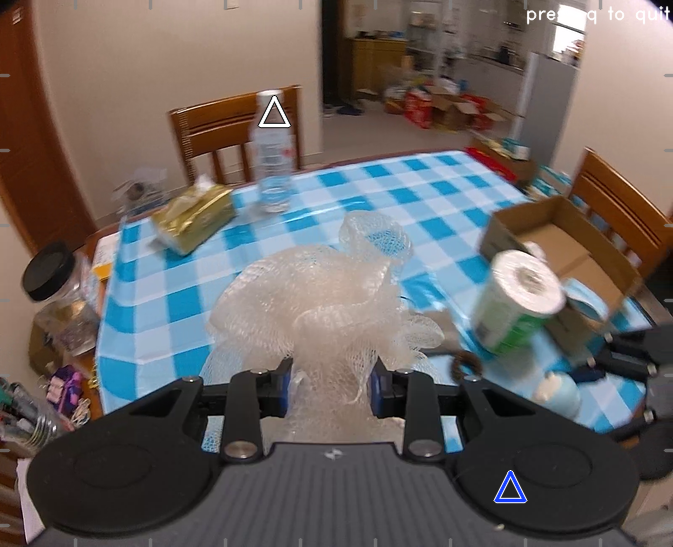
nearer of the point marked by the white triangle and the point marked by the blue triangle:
point marked by the blue triangle
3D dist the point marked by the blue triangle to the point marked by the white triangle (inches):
20
